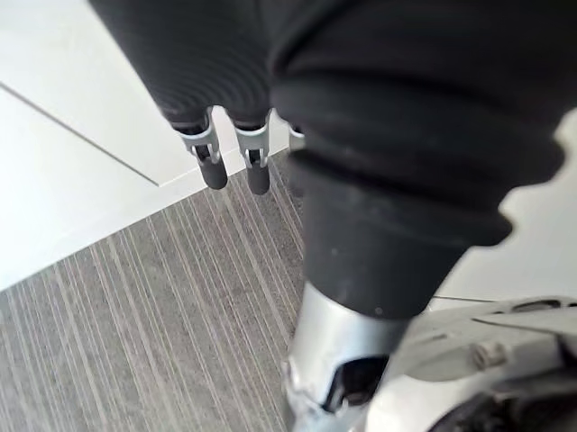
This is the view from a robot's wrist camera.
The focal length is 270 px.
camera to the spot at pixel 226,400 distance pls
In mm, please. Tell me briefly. Close to 571 mm.
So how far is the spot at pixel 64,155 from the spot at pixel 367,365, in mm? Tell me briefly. Roughly 515 mm in a straight line.
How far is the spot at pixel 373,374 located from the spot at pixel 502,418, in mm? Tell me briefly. 48 mm or so.
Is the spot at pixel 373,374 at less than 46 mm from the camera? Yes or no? no
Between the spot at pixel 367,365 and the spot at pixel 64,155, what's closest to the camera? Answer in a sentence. The spot at pixel 367,365 is closer to the camera.
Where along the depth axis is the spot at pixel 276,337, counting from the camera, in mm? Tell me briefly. Roughly 583 mm.
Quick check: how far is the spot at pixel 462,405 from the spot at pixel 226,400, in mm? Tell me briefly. Just about 613 mm.
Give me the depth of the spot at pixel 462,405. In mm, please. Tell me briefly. Maybe 85 mm.
